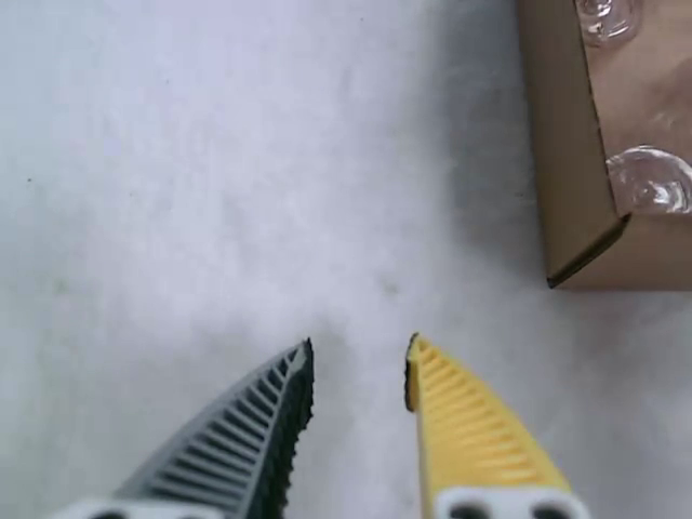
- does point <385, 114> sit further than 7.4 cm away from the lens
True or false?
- true
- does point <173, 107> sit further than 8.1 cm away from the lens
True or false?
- true
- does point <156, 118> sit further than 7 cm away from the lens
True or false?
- true
